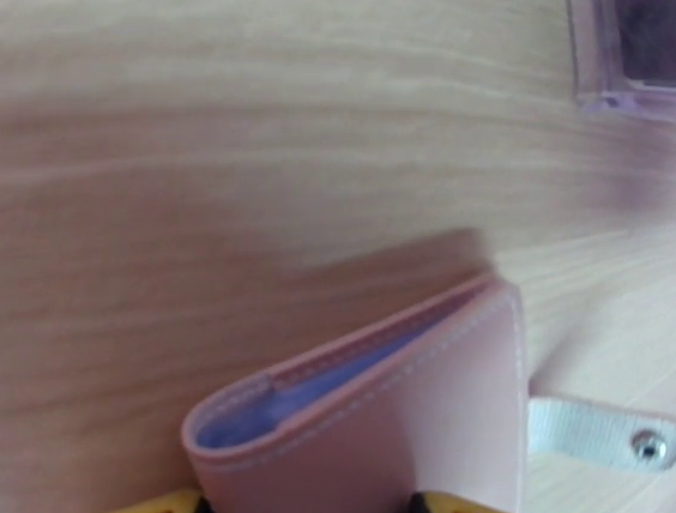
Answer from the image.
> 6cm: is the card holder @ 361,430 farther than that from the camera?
yes
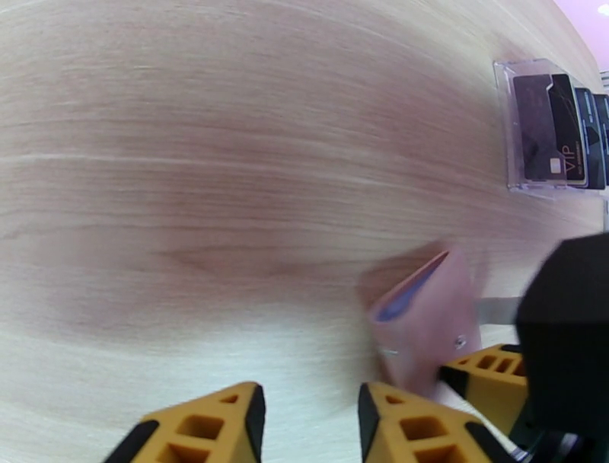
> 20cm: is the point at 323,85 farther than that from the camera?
no
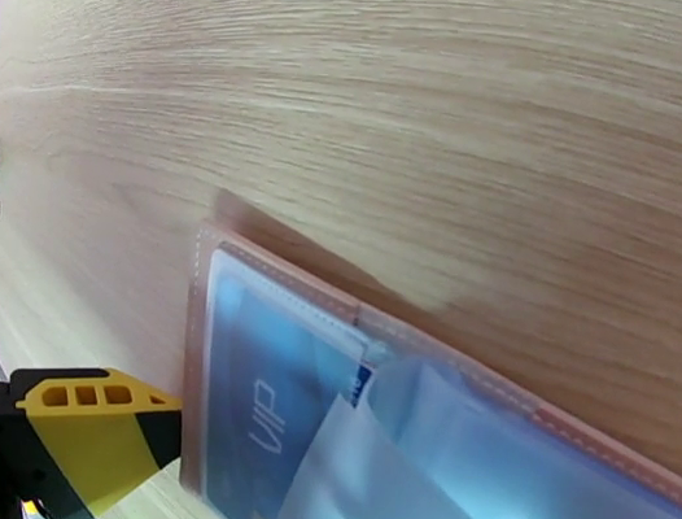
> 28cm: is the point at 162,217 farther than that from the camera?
no
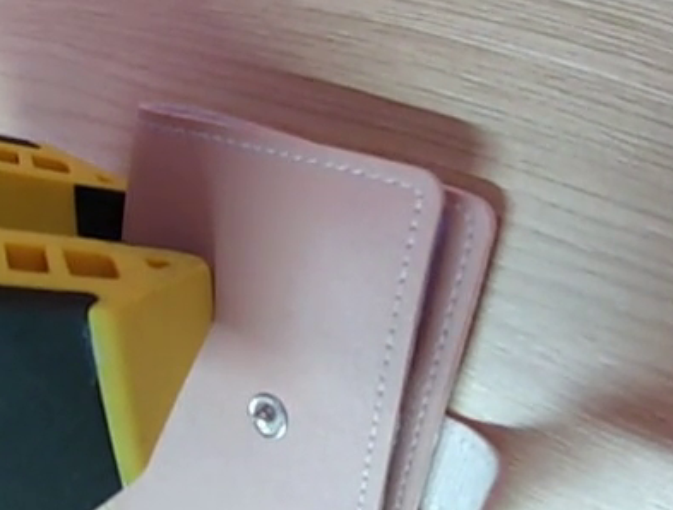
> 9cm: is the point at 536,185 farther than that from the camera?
yes
